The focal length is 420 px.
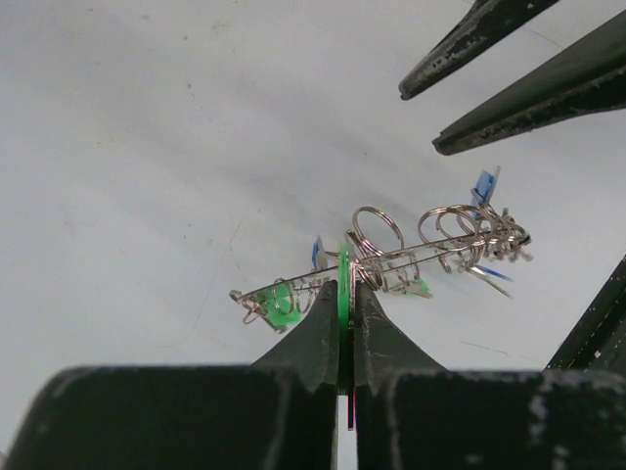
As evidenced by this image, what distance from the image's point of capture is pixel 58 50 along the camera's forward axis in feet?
1.565

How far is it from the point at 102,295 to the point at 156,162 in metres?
0.159

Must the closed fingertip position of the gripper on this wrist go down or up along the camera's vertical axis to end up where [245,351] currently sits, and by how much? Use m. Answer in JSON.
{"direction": "down", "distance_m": 0.098}

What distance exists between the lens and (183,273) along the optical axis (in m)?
0.448

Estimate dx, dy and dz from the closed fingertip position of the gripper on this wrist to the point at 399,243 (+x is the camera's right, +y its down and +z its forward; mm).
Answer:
(67, -12, 232)

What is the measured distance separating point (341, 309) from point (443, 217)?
28.2 centimetres

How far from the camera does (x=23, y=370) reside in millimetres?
518

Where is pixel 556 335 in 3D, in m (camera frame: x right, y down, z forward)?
(0.212, 0.088, 0.347)

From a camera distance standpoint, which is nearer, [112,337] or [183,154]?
[183,154]

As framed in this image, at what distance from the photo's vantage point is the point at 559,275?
0.344 meters

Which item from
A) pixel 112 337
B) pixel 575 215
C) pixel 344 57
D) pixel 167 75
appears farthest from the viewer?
pixel 112 337

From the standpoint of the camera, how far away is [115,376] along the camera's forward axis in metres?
0.036

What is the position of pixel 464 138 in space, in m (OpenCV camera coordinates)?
(0.042, -0.026, 0.112)

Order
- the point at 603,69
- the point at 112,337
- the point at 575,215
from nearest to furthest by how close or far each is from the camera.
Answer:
the point at 603,69
the point at 575,215
the point at 112,337

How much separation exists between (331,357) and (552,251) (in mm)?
332

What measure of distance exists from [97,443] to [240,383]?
11 millimetres

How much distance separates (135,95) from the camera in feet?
1.483

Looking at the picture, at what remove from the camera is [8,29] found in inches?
19.45

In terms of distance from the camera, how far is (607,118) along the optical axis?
0.325m

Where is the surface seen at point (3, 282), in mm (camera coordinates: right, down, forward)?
(-355, 55, 518)

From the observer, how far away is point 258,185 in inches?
16.43

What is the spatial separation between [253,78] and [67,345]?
0.360m

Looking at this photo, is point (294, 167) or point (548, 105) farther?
point (294, 167)

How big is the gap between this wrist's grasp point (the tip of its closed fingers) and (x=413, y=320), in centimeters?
25.4

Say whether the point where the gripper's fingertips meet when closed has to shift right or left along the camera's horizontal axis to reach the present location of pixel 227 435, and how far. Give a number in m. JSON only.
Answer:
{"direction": "left", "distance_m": 0.019}

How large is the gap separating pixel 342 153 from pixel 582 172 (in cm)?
20.9

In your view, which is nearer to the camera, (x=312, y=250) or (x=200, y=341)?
(x=312, y=250)
